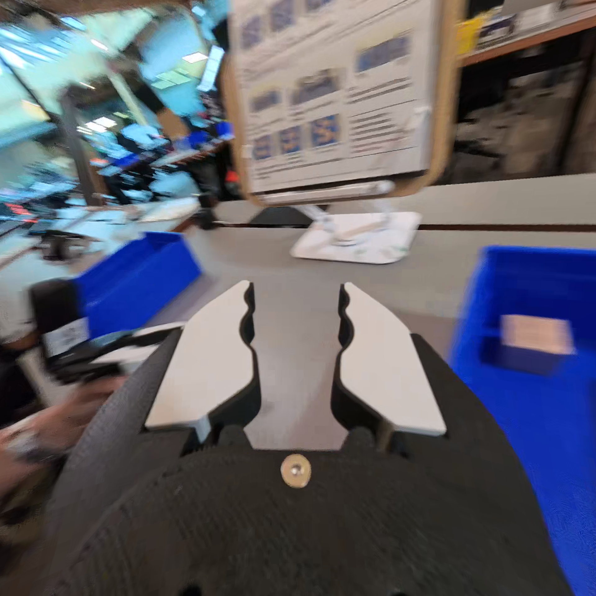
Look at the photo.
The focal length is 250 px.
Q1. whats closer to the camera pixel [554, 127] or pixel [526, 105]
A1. Between pixel [554, 127] and pixel [526, 105], the one more in the foreground is pixel [554, 127].

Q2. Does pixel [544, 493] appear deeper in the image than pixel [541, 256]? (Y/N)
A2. N

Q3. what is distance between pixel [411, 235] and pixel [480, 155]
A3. A straight line from pixel [411, 235] to pixel [480, 155] would be 2.02 meters long.

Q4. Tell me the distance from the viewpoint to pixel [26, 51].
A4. Along the camera's viewing axis, pixel [26, 51] is 4.22 meters out.

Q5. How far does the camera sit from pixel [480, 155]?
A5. Pixel [480, 155] lies at roughly 1.84 meters from the camera.

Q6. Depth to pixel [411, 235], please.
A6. The camera is separated from pixel [411, 235] by 0.46 meters.

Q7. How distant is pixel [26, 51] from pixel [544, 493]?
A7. Pixel [26, 51] lies at a distance from pixel [544, 493] of about 7.58 meters.

